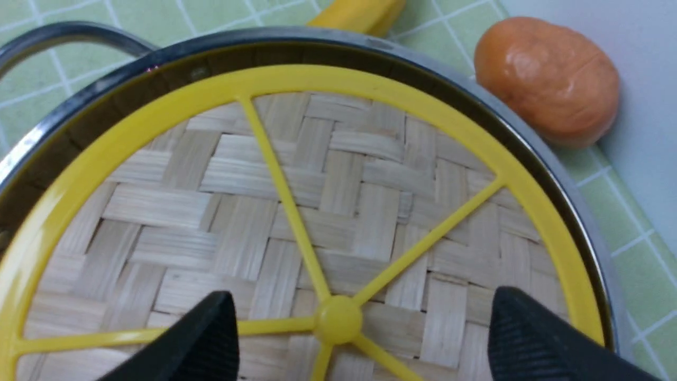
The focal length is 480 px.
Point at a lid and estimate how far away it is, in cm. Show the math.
Pixel: (338, 211)
Edges: (45, 223), (562, 222)
Span in pixels = √((562 − 45)² + (223 − 222)²) = 517 px
Real span ≈ 18.7 cm
Depth = focal length × real span ÷ span in pixels = 480 × 18.7 ÷ 517 = 17.4 cm
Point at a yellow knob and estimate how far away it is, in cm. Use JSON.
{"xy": [338, 320], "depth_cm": 14.1}
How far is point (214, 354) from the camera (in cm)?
10.0
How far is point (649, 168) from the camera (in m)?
0.277
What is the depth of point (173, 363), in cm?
8.3
